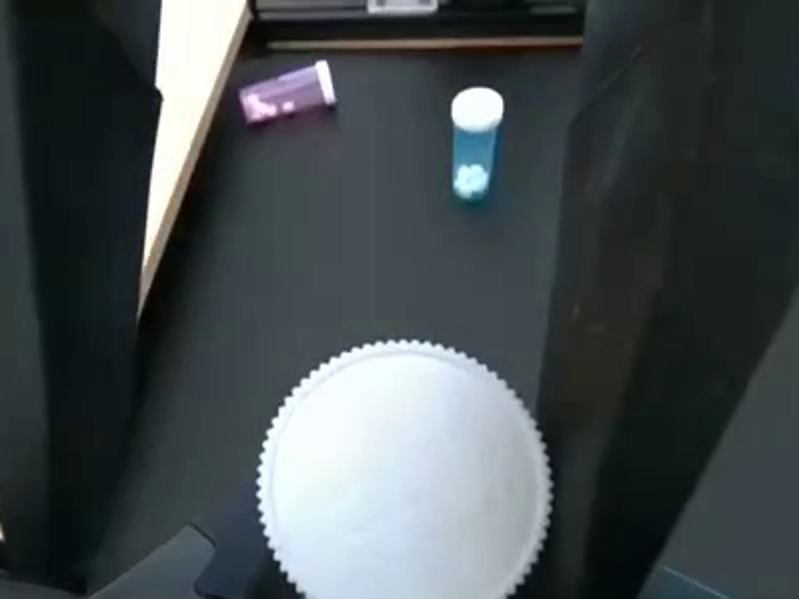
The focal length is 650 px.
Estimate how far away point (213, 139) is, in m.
0.454
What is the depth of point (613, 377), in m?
0.053
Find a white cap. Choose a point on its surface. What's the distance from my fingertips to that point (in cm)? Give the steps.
Where the fingertips would meet: at (375, 480), depth: about 11.0 cm
White cap: at (477, 103), depth: about 34.7 cm
Ahead = object depth - fingertip depth = 34.7 - 11.0 = 23.7 cm
Right of the fingertips: about 7.7 cm
Down from the fingertips: about -16.1 cm
Straight-line distance = sqrt(ahead^2 + right^2 + down^2) = sqrt(23.7^2 + 7.7^2 + (-16.1)^2) = 29.7 cm
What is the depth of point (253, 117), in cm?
44.9
